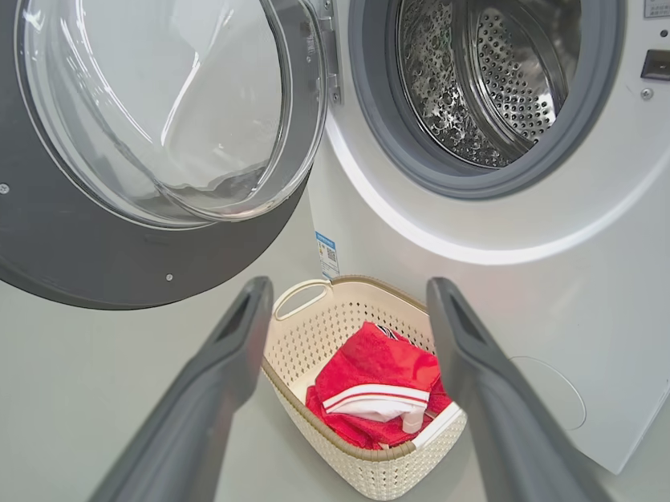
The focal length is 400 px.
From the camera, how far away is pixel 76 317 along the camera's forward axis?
2.649ft

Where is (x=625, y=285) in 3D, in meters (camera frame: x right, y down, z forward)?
(0.258, 0.031, 0.348)

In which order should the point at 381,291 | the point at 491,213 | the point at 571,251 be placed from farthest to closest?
the point at 381,291 > the point at 491,213 > the point at 571,251

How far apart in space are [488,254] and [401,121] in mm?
199

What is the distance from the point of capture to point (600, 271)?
0.360m

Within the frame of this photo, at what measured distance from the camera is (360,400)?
1.462 ft

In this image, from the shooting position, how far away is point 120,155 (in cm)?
31.0

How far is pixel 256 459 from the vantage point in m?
0.505

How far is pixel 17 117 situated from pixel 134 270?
13.6cm

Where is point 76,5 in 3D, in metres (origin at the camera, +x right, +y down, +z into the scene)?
(-0.177, -0.168, 0.279)

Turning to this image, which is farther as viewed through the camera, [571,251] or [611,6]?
[571,251]

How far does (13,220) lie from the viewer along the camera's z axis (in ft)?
0.907

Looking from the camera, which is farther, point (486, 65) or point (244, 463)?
point (244, 463)

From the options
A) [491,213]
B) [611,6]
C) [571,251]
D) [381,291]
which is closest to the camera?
[611,6]

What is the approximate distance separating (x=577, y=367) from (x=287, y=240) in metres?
0.738

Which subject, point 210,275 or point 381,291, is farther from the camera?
point 381,291

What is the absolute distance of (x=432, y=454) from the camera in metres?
0.389

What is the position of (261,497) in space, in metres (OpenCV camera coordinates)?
(-0.091, 0.302, 0.459)

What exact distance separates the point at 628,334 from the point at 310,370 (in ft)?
1.312

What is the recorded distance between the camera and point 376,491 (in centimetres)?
40.3

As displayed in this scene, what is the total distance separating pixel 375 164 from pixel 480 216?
15.7 centimetres

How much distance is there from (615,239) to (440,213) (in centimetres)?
18.4

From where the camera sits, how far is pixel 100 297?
0.325 m
